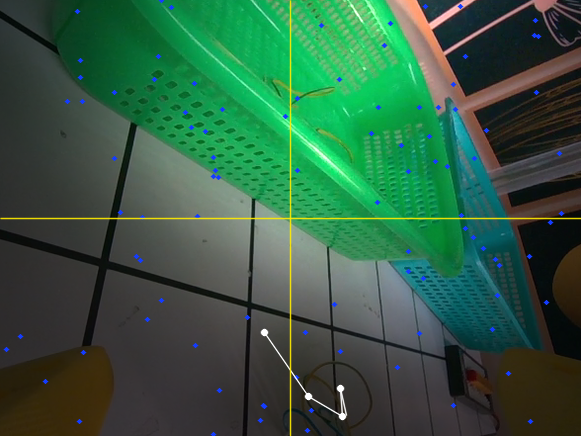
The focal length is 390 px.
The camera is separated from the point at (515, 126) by 70.0 centimetres.
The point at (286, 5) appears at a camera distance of 36.8 centimetres.
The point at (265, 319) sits 26.2 centimetres from the camera.
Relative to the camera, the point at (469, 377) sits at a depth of 52.6 centimetres.
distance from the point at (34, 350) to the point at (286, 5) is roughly 34.5 centimetres
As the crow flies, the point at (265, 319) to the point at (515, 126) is 65.4 centimetres.
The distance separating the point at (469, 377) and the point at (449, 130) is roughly 33.4 centimetres.
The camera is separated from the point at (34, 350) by 15.2 centimetres.
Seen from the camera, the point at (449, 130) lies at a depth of 46.9 centimetres.
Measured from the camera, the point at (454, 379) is 51.2 centimetres away.
